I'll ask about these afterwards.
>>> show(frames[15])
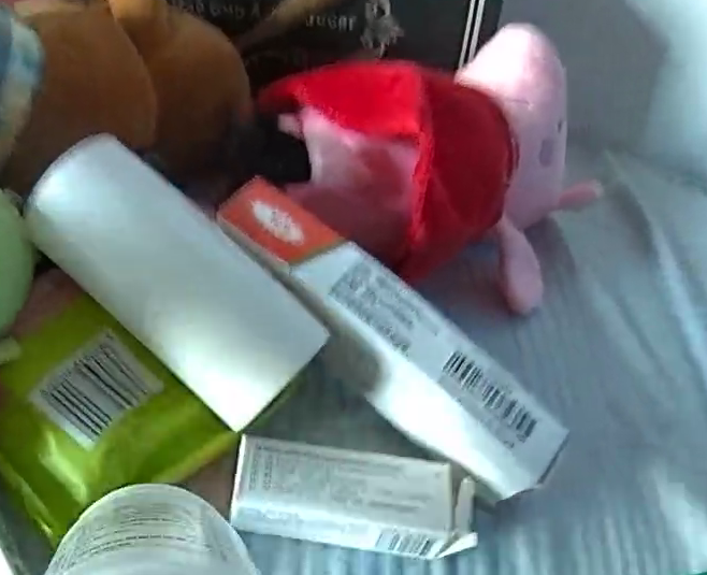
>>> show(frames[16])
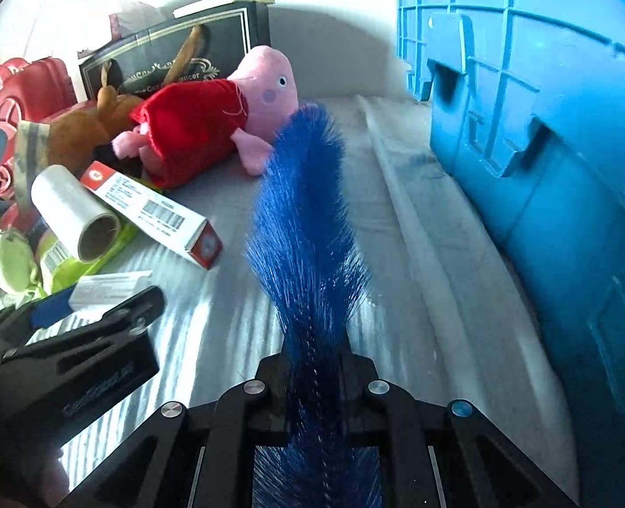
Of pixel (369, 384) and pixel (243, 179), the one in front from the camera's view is pixel (369, 384).
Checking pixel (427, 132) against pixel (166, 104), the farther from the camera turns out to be pixel (427, 132).
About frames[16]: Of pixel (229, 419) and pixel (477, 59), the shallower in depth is pixel (229, 419).
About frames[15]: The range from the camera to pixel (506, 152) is 12.0 inches.
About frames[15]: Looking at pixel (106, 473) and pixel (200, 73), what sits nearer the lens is pixel (106, 473).
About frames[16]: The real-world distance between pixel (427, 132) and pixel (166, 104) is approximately 12.1 inches.
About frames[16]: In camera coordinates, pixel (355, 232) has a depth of 7.4 inches.
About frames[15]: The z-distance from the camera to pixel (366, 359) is 8.3 inches.
